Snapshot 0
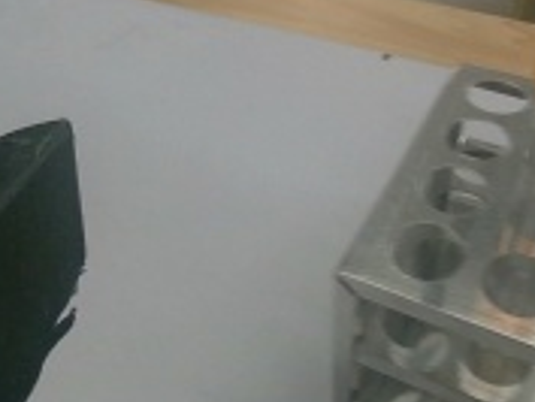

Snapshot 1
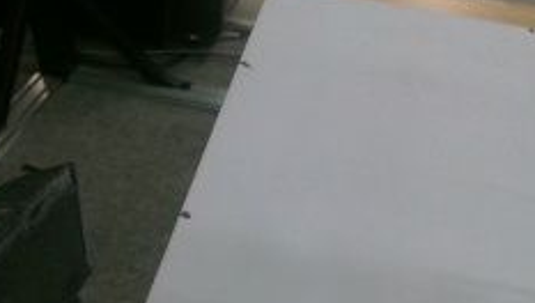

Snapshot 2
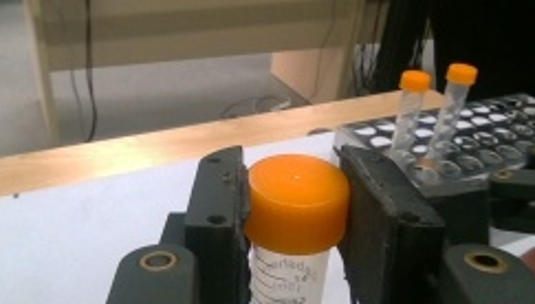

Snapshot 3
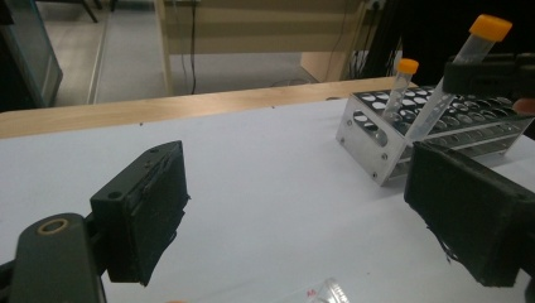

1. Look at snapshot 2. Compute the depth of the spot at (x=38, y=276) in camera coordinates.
It's roughly 32.5 cm from the lens.
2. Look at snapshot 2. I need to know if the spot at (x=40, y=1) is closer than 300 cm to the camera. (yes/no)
yes
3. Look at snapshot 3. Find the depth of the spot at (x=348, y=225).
The spot at (x=348, y=225) sits about 28.1 cm away.
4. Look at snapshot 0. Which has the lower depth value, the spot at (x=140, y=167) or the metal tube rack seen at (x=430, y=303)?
The nearer one is the metal tube rack seen at (x=430, y=303).
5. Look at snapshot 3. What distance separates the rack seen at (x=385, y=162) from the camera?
It's roughly 31.7 cm from the lens.
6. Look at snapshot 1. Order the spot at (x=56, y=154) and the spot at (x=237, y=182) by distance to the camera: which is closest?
The spot at (x=237, y=182) sits closer.
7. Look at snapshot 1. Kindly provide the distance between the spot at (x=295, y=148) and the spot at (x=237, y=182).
Straight line: 3.8 cm.
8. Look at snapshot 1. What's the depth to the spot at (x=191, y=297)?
The spot at (x=191, y=297) sits about 17.7 cm away.
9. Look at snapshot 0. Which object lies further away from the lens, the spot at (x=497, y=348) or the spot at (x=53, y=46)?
The spot at (x=53, y=46) is the more distant one.
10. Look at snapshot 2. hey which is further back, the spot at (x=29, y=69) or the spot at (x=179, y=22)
The spot at (x=29, y=69), I'd say.
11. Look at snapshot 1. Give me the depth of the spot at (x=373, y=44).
Approximately 33.6 cm.
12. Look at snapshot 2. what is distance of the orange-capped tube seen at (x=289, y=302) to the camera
9.5 cm from the camera.
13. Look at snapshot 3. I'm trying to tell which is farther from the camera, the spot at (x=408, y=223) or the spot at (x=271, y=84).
The spot at (x=271, y=84) sits farther back.
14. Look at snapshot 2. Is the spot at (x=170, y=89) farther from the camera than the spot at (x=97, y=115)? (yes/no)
yes
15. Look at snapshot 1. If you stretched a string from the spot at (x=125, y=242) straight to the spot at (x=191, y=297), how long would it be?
I get 90.7 cm.
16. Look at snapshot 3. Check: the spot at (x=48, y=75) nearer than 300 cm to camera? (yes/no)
yes
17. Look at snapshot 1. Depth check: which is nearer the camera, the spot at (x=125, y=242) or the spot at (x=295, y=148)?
It looks like the spot at (x=295, y=148) is nearer.
